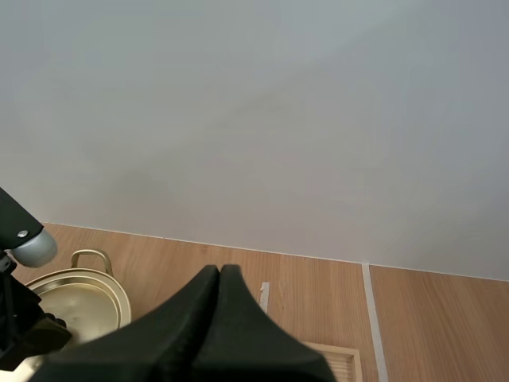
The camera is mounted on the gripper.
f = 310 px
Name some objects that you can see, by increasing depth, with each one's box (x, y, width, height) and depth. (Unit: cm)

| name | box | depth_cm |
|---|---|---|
| gold metal pot | [0, 249, 131, 133] | 38.0 |
| wooden tray | [305, 342, 57, 40] | 40.0 |

